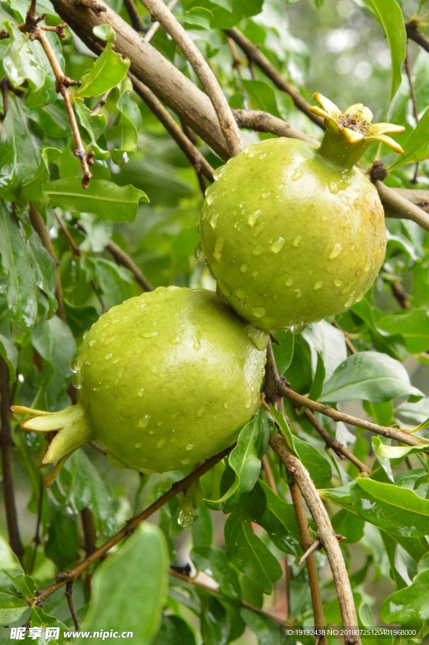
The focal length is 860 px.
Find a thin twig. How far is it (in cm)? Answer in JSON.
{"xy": [130, 528], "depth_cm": 36.8}
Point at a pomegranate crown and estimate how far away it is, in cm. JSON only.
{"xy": [355, 123], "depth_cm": 32.5}
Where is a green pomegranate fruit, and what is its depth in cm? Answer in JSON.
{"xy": [160, 383], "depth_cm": 32.3}
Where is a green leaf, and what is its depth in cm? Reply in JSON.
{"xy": [96, 198], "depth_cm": 38.9}
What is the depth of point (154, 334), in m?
0.331
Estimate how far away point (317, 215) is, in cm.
31.2
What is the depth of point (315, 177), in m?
0.318
